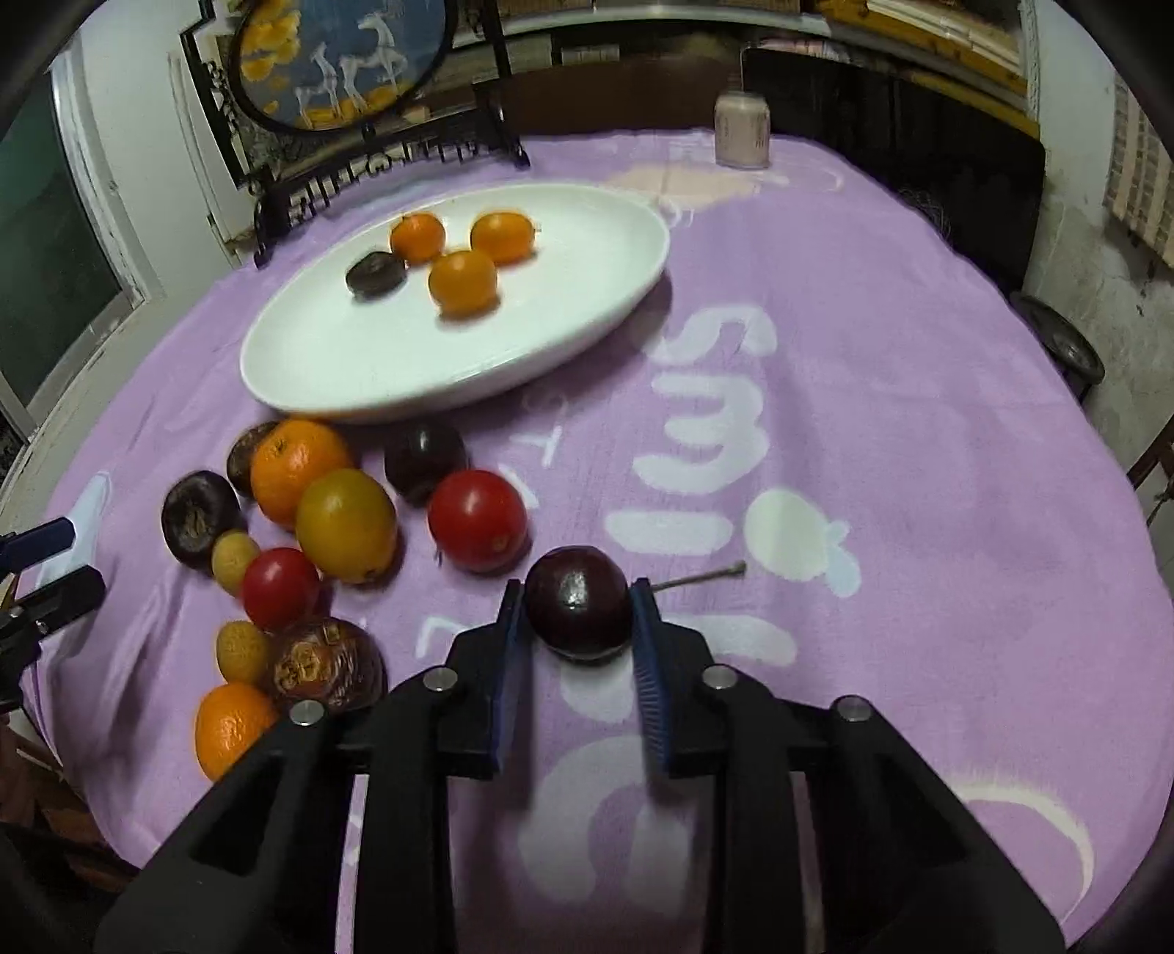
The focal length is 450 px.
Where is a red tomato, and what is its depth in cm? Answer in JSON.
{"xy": [478, 519], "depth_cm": 12.5}
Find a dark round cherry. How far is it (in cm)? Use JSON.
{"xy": [580, 613], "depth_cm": 10.7}
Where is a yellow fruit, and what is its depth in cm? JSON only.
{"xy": [345, 525], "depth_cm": 12.6}
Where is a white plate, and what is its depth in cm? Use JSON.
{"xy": [412, 353], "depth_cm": 21.3}
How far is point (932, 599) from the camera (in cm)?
10.7
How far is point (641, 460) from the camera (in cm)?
16.0
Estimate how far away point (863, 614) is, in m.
0.11
